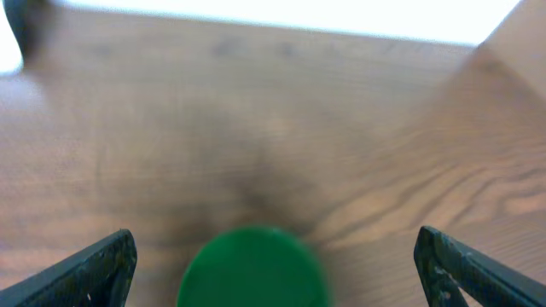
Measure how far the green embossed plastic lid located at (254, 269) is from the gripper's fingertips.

It measures 0.032 meters.

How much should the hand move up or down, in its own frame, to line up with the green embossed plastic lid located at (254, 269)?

It's 0.026 meters down in the gripper's frame.

